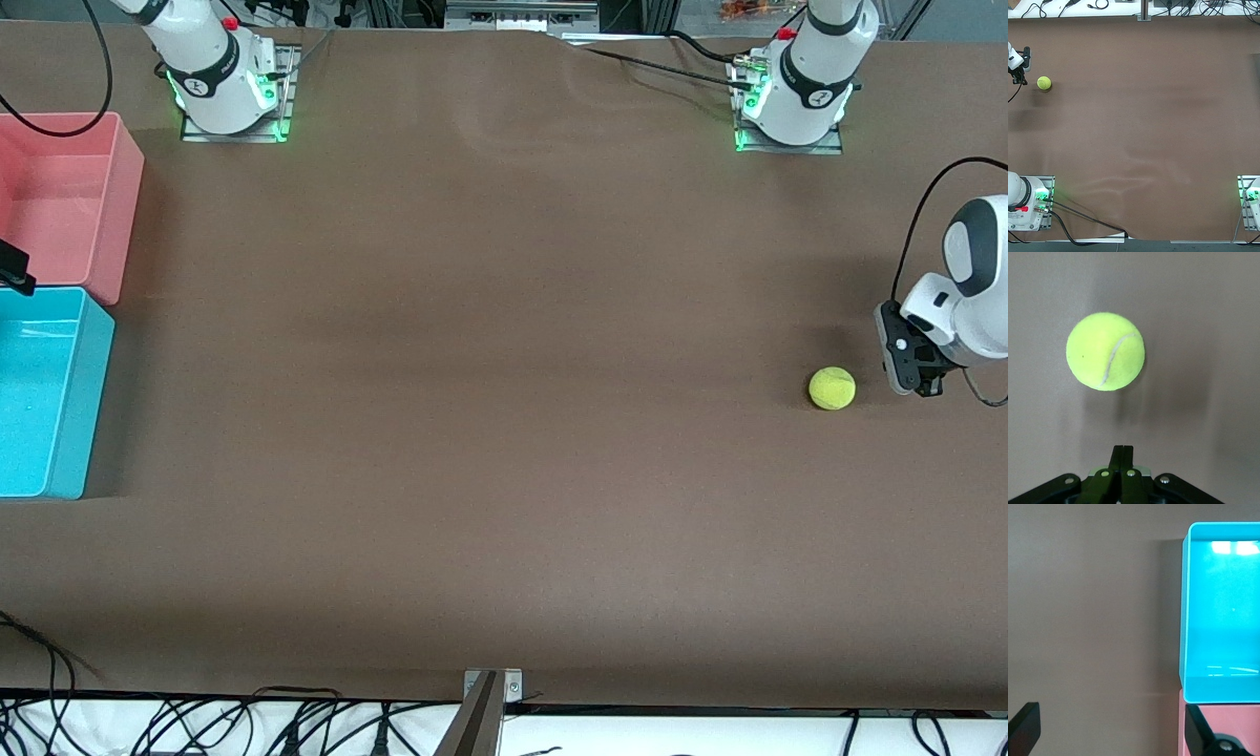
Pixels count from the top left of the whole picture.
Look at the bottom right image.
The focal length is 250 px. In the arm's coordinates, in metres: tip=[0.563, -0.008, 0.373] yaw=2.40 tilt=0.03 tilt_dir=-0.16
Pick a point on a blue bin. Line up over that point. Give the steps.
Blue bin: at (1184, 612)
Where the gripper would land: (1129, 623)
Error right in the image ≈ 0.105 m
Error up in the image ≈ 0.031 m
Image right, in the arm's axes = (cos(yaw), sin(yaw)) = (cos(2.40), sin(2.40)) = (-0.737, 0.675)
Image up, in the arm's axes = (-sin(yaw), cos(yaw)) = (-0.675, -0.737)
Move = error right × image right + error up × image up = 0.105 × (-0.737, 0.675) + 0.031 × (-0.675, -0.737) = (-0.098, 0.048) m
New position = tip + move = (0.563, -0.008) + (-0.098, 0.048) = (0.465, 0.040) m
Length of the move = √((-0.098)² + 0.048²) = 0.109 m
Lined up before moving (within 0.02 m)? 0.109 ≥ 0.02, so no
